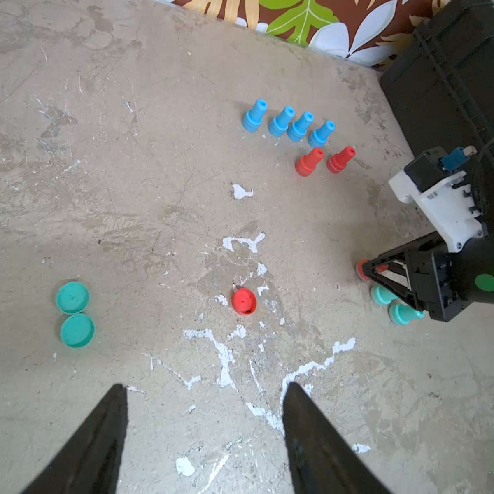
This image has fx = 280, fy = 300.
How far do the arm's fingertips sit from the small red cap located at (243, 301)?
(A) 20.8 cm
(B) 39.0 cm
A
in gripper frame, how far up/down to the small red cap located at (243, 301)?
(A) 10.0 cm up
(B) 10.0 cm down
B
